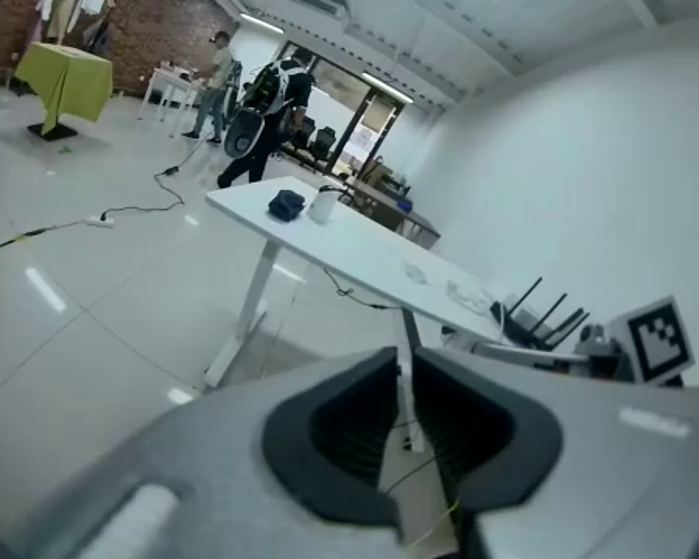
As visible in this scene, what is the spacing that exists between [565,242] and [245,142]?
2445mm

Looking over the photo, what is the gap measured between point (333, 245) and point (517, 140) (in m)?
1.801

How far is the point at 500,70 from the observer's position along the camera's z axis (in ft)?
5.983

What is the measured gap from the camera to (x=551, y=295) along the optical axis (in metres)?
0.776

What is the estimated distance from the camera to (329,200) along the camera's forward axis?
0.699m

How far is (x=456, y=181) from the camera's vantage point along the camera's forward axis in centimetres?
209.6

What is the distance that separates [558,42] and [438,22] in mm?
1277

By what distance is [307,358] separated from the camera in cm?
124.2

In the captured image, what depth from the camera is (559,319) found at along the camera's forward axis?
0.705m

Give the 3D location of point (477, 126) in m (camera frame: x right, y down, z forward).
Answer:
(1.486, -1.800, 2.137)

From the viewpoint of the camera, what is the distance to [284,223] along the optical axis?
59.3 cm

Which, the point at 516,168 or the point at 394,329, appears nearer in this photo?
the point at 516,168

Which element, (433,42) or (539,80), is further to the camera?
(433,42)

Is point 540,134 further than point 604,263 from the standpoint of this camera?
Yes

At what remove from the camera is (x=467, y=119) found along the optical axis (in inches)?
98.51

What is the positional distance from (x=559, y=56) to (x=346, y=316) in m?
2.971

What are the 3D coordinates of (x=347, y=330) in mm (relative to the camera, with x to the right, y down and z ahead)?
(-14, 338, 1566)

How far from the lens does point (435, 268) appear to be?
931 mm

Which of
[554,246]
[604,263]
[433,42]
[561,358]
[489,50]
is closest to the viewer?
[561,358]

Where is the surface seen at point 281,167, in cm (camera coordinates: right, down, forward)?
(-134.4, -203.5, 406.5)

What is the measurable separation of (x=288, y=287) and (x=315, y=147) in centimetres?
456.1

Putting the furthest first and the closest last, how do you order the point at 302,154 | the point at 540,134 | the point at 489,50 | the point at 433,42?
the point at 302,154, the point at 433,42, the point at 489,50, the point at 540,134

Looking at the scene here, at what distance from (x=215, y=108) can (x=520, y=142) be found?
3852 mm
